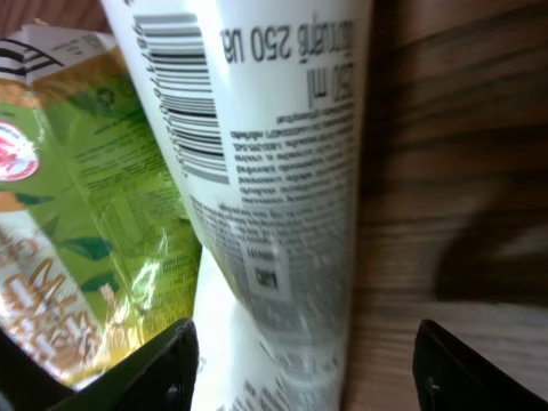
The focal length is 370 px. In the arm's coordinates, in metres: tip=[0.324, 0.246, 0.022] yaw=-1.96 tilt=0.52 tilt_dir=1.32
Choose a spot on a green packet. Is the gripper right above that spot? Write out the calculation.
Green packet: at (72, 246)
Where the gripper would land: (350, 274)
Offset right in the picture ≈ -0.075 m
Offset up in the picture ≈ 0.010 m
Picture right, in the arm's axes = (cos(yaw), sin(yaw)) = (cos(-1.96), sin(-1.96)) = (-0.379, -0.925)
Picture up, in the arm's axes = (-sin(yaw), cos(yaw)) = (0.925, -0.379)
Move = offset right × picture right + offset up × picture up = -0.075 × (-0.379, -0.925) + 0.010 × (0.925, -0.379) = (0.038, 0.066) m
Goal = tip + move = (0.324, 0.246) + (0.038, 0.066) = (0.362, 0.312) m
Length of the move = √(0.038² + 0.066²) = 0.076 m
Lined up (within 0.02 m)? 0.076 ≥ 0.02, so no
